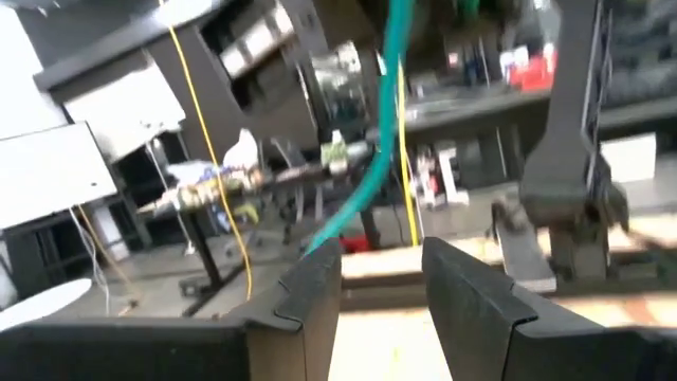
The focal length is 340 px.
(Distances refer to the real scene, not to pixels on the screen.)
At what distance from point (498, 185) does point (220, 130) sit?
9.393 ft

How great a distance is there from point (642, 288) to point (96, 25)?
4.71 meters

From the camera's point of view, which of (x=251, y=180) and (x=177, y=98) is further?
(x=177, y=98)

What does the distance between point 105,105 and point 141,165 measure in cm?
74.6

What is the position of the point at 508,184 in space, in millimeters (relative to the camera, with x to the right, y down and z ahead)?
(1548, -86, 3167)

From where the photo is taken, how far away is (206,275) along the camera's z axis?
310.7 centimetres

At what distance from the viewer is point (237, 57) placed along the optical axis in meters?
0.18

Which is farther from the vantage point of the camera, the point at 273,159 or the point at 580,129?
the point at 273,159

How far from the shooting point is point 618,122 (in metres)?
0.64

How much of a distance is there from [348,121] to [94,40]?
112.32 inches

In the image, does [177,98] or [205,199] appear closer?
[205,199]

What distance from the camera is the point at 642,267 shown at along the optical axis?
37.9cm

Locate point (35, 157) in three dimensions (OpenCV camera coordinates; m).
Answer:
(-3.136, -0.377, 3.468)

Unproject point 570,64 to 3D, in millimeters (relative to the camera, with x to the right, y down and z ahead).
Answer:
(257, -146, 380)

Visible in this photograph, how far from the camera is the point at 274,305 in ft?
0.21

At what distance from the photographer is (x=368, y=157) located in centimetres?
208.1

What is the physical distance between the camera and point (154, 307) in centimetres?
279.0

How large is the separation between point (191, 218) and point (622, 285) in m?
2.70

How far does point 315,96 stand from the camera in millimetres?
3448

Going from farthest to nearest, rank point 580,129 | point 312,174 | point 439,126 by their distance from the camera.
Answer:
point 312,174 → point 439,126 → point 580,129

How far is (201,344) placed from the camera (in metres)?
0.04

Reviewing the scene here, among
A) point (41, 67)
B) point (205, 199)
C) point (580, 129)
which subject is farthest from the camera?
point (41, 67)

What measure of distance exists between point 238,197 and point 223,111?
191.2 centimetres
